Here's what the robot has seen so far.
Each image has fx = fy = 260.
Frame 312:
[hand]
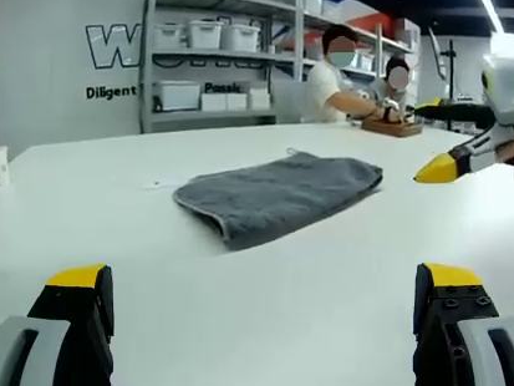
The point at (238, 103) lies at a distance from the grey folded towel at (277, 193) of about 230 centimetres.
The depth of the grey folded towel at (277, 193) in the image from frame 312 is 47 centimetres.
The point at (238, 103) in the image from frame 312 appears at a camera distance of 258 centimetres.
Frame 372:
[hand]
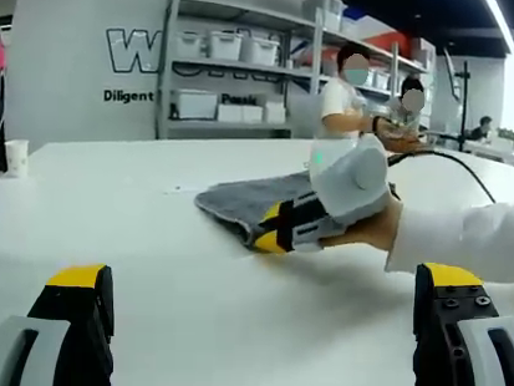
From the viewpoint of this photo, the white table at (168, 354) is 18 centimetres away.
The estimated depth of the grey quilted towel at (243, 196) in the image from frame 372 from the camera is 51 centimetres.
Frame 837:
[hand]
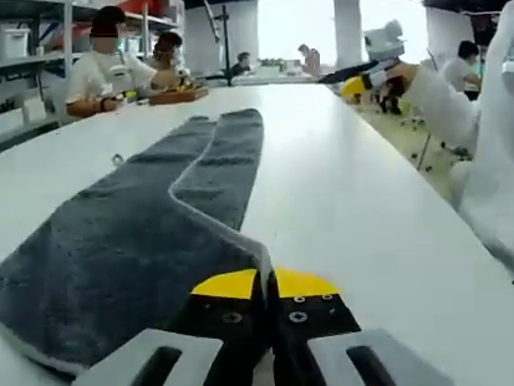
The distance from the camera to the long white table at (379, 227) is 24 centimetres.
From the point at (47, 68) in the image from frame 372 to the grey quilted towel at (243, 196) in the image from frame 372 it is 261 centimetres.
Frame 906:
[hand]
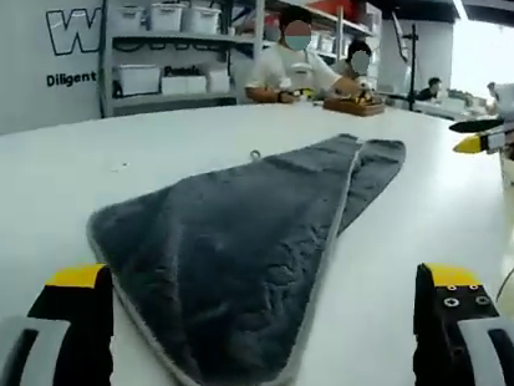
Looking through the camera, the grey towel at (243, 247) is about 28 centimetres away.
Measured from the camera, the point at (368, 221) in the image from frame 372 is 26 centimetres away.
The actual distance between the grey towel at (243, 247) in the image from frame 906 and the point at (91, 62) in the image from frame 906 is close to 264 centimetres.
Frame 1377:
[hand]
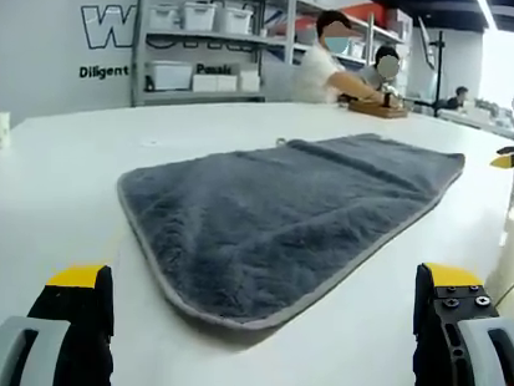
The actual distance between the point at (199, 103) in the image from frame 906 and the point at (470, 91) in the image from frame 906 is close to 538 centimetres.
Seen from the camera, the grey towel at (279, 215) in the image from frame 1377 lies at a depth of 30 centimetres.
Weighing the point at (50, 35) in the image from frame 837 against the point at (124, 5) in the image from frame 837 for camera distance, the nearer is the point at (50, 35) in the image from frame 837.
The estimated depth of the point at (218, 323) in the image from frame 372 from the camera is 23 centimetres.
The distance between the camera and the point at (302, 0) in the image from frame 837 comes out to 482 centimetres.
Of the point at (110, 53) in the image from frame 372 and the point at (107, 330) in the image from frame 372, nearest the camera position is the point at (107, 330) in the image from frame 372.
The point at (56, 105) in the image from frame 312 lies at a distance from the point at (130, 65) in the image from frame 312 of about 87 centimetres.
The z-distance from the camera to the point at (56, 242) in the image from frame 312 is 29 centimetres.
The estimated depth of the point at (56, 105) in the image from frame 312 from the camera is 191 centimetres.
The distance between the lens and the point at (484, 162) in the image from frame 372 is 117 centimetres.
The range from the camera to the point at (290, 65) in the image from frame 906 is 152 centimetres.
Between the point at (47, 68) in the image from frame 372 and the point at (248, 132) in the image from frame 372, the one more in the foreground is the point at (47, 68) in the image from frame 372.
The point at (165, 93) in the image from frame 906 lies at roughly 218 centimetres from the camera.
